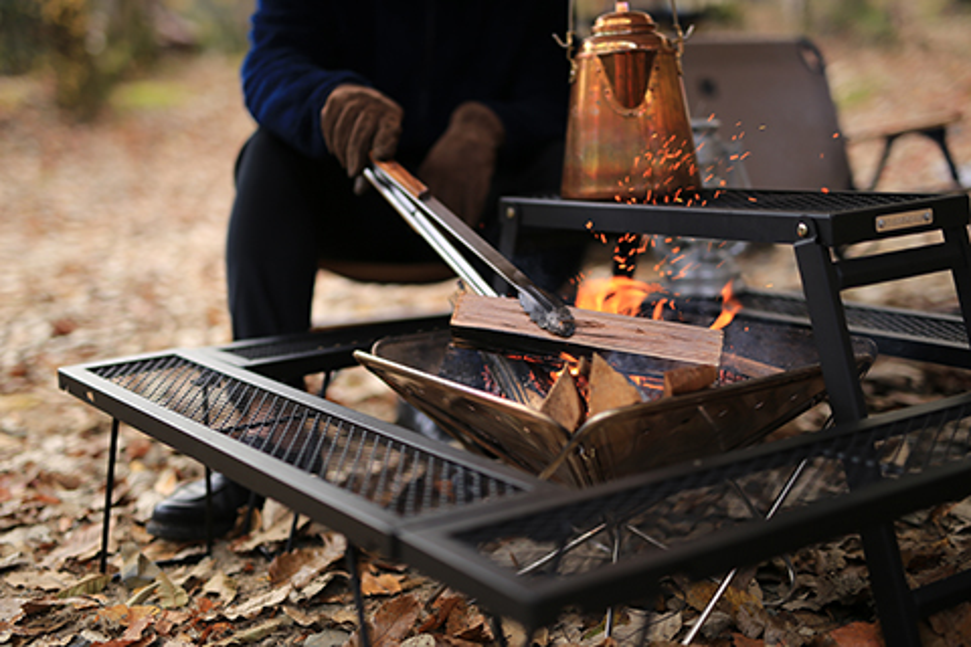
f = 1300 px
- Work out how far the black shoe is from the camera's viewpoint. Measure in cm. Roughly is fine.
- 190 cm
- Would you say the metal mesh grate @ (308, 437) lies more than 60 cm from where the camera is? Answer yes or no.
- Yes
- How far is the burning log @ (587, 334) from where the picture was taken in cm? Roughly is fine.
- 151 cm
- what depth is the metal tongs at
Measure in cm. Roughly is fine.
- 165 cm
